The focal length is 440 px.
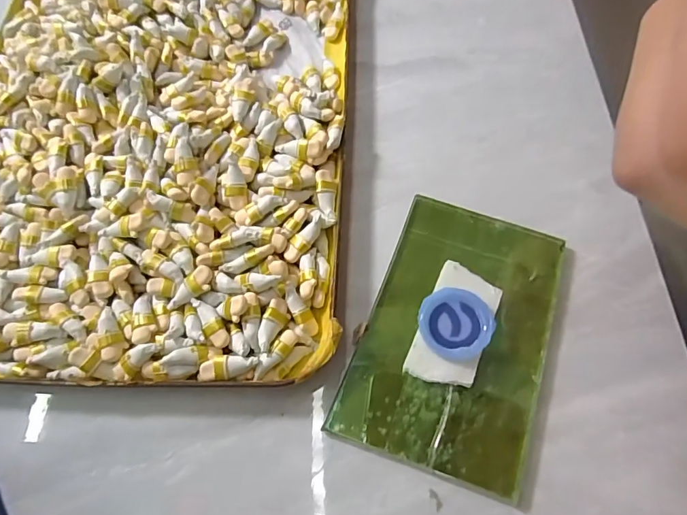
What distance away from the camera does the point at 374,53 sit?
0.243m

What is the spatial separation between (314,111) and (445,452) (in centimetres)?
15.0

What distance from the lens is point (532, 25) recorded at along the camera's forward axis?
23.8 cm

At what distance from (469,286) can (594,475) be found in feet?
0.252

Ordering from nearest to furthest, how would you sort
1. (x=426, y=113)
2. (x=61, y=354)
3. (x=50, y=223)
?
1. (x=61, y=354)
2. (x=50, y=223)
3. (x=426, y=113)

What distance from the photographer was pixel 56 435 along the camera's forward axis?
0.556 feet

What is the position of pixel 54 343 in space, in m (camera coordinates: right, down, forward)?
(-0.114, 0.034, 0.172)

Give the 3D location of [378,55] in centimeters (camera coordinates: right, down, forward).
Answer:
(1.8, -10.6, 24.2)

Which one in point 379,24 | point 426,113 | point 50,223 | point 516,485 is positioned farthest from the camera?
point 379,24

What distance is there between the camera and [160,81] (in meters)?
0.228

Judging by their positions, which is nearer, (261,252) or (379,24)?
(261,252)

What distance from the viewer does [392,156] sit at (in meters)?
0.214

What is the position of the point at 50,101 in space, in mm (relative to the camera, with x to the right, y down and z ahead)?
(-137, -73, 210)

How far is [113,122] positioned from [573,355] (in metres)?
0.225

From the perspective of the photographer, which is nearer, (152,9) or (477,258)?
(477,258)

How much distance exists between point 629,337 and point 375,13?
0.207 metres

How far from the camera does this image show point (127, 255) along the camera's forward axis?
183 millimetres

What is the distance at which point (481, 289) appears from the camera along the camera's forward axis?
0.174 metres

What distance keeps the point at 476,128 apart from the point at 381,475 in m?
0.160

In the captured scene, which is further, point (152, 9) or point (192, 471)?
point (152, 9)

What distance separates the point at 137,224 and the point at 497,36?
20.0 cm

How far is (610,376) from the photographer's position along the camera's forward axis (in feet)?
0.529

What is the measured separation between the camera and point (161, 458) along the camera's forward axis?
0.162 metres
